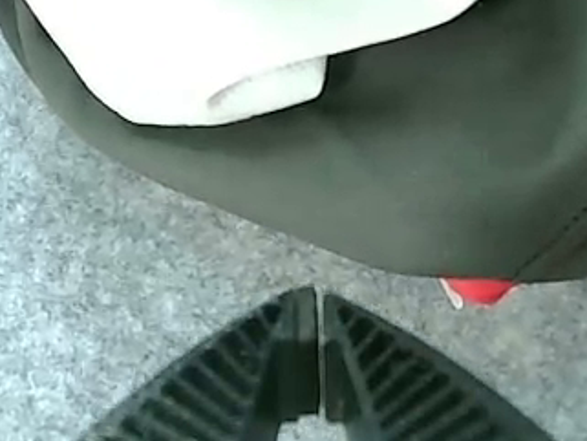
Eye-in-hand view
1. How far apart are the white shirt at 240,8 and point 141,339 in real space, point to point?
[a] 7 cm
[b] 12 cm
b
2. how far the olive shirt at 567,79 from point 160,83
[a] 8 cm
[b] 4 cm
a
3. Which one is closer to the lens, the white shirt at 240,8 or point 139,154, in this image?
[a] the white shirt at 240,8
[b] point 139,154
a
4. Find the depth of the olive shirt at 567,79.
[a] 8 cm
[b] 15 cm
b
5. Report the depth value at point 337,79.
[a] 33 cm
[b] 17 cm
b
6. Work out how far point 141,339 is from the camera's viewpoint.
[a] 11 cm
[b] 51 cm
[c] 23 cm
c
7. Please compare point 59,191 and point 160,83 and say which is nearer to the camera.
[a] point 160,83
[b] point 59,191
a
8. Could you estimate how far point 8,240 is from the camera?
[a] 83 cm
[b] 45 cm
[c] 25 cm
c
